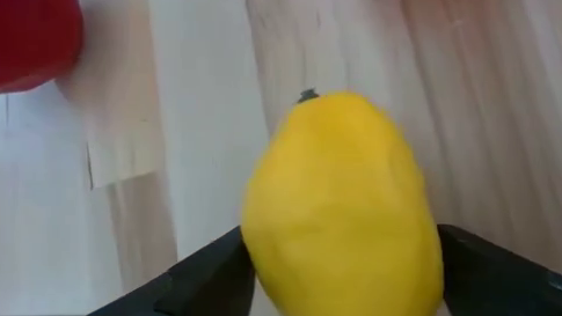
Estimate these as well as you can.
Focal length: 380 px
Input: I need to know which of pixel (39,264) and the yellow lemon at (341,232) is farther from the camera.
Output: pixel (39,264)
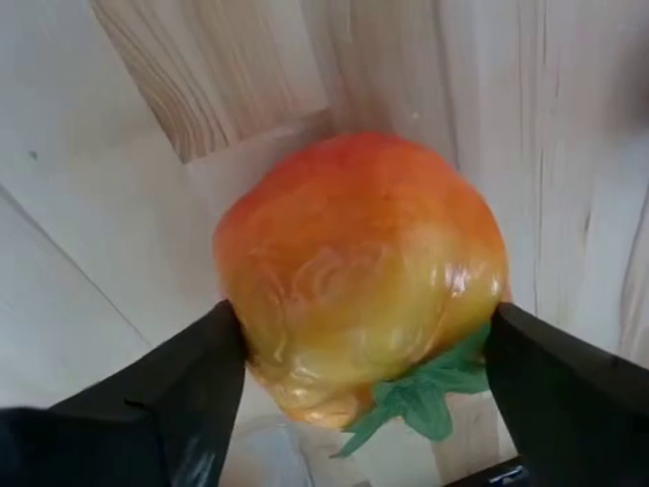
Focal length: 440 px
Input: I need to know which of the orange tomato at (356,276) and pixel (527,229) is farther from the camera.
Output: pixel (527,229)
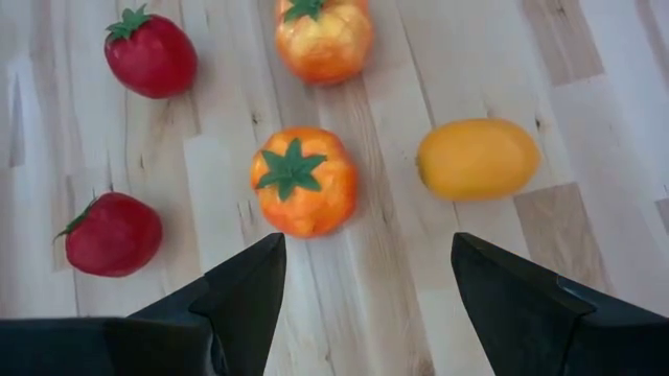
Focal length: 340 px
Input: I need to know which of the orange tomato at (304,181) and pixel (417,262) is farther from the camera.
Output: pixel (417,262)
